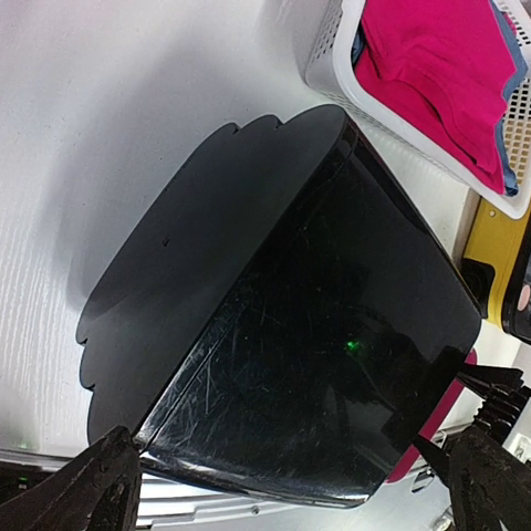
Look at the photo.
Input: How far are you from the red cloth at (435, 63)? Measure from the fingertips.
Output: 12.6 in
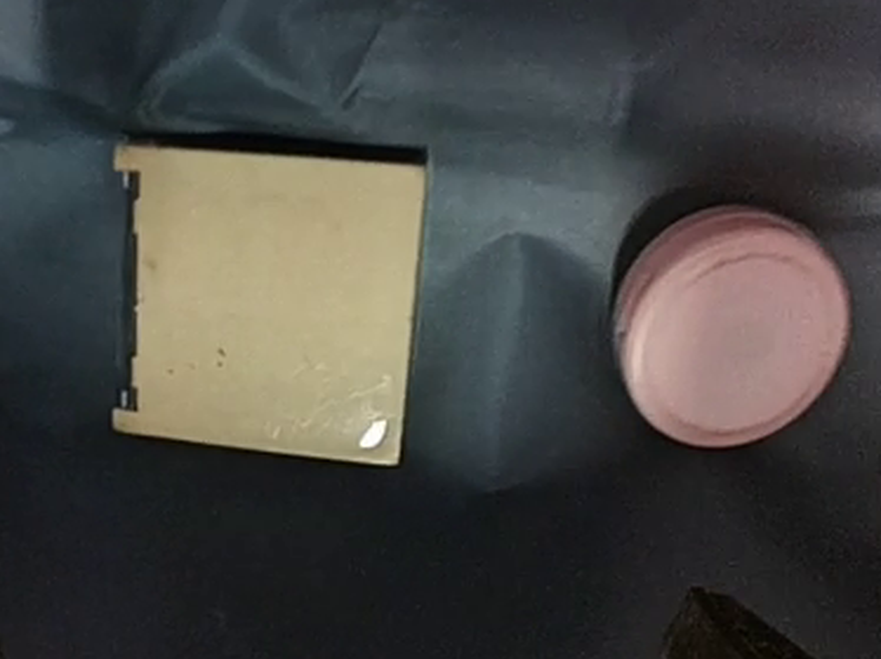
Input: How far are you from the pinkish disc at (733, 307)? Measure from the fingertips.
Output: 4.4 in
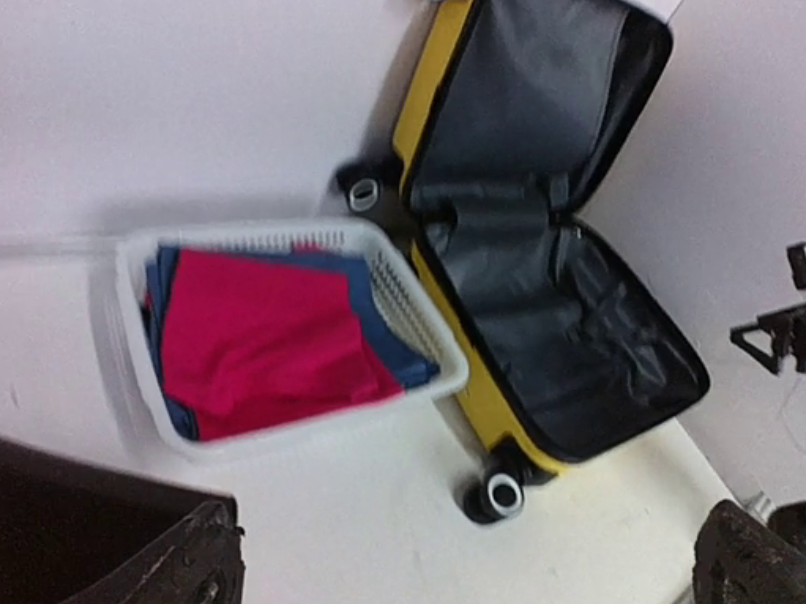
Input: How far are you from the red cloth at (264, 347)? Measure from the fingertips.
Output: 17.6 in
